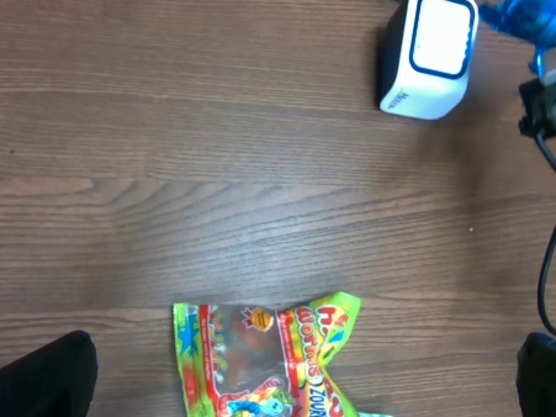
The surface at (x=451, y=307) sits 0.454 m from the camera.
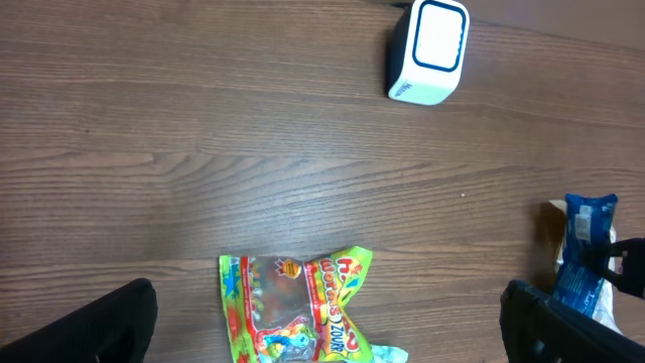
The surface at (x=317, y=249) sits 0.417 m from the camera.
